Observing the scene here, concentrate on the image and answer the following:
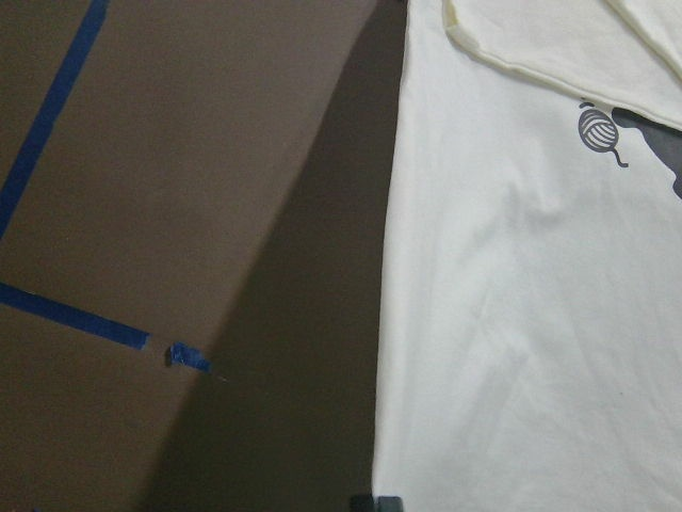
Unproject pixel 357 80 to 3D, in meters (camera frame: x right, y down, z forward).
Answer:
(0.010, -0.108, 0.300)

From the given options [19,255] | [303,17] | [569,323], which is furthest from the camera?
[569,323]

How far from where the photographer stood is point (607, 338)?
0.321 meters

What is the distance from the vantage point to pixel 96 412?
259 millimetres

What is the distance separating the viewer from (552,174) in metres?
0.323

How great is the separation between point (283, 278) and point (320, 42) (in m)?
0.143

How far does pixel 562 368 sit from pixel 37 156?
1.069 feet

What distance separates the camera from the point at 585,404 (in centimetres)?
31.3

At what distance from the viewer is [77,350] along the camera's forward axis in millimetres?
259

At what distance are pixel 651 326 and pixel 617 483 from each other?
0.103m

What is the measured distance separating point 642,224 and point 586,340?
0.090 meters

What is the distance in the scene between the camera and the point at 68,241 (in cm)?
26.1

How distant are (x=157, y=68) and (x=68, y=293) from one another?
0.131m

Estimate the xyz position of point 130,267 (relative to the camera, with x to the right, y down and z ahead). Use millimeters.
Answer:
(-114, 4, 267)

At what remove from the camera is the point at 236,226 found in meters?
0.280

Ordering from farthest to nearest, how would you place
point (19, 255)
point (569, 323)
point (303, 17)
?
point (569, 323), point (303, 17), point (19, 255)

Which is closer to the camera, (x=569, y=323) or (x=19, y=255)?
(x=19, y=255)

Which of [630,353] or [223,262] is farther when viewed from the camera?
[630,353]

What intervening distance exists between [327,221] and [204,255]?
2.86 inches

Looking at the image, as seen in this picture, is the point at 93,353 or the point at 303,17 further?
the point at 303,17

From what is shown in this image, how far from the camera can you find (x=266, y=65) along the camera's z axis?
0.946 ft

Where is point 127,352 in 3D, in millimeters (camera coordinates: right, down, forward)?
(-114, 50, 264)

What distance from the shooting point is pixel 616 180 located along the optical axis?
13.05 inches
